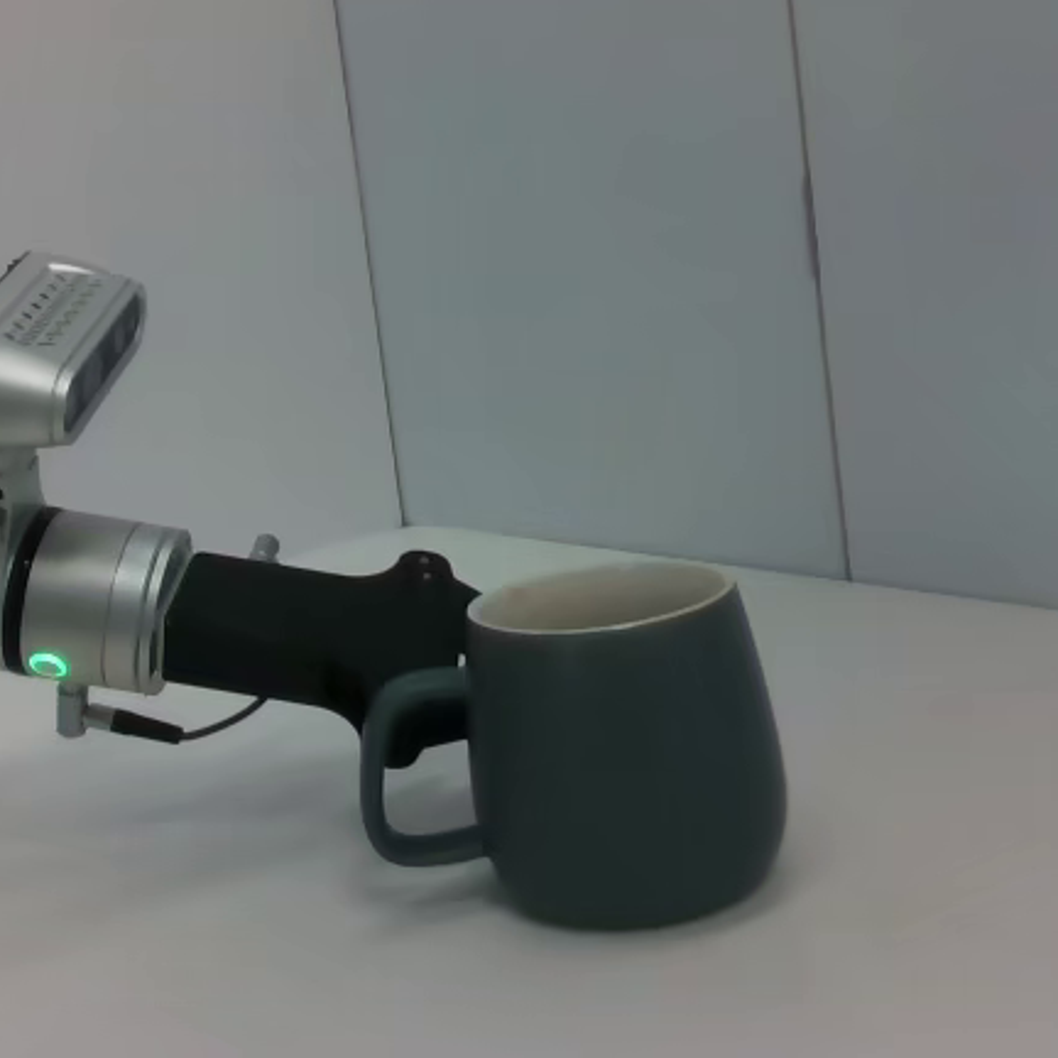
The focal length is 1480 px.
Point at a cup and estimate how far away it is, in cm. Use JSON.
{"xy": [623, 733], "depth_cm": 42.7}
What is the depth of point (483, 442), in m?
0.967
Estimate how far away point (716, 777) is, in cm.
43.2
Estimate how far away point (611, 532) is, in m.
0.889
